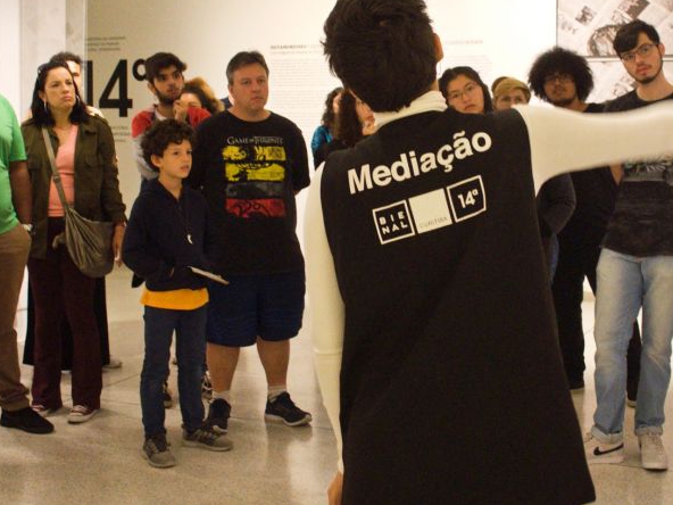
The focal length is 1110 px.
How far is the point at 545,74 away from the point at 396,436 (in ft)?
12.7

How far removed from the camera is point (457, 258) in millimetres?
1637

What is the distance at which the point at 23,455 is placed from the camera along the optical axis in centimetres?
458

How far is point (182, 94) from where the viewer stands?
19.6ft

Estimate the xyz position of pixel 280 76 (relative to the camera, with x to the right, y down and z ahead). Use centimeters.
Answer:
(-50, -157, 993)

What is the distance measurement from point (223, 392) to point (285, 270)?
2.07ft

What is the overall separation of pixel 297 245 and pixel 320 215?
3.15 m

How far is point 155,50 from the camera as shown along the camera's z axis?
1053 centimetres

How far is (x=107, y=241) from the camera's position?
503 centimetres

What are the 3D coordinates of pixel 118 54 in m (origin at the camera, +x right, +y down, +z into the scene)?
(-2.12, -1.93, 10.74)

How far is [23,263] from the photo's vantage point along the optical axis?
4780 mm

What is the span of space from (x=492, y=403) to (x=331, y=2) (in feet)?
27.5

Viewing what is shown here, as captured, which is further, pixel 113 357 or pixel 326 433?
pixel 113 357

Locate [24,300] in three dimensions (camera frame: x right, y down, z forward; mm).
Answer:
(-1977, 307, 6989)

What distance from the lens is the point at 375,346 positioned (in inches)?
66.0

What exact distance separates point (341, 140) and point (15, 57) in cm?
272

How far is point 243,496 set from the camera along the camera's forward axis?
4.09m

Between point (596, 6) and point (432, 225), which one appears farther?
point (596, 6)

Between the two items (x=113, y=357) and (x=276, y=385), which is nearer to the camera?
(x=276, y=385)

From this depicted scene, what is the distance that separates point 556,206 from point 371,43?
316cm

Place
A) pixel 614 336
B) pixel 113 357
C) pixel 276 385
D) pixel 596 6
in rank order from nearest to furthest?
pixel 614 336
pixel 276 385
pixel 113 357
pixel 596 6

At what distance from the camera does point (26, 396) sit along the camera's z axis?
197 inches

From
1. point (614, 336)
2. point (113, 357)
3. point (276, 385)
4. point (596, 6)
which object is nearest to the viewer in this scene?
point (614, 336)
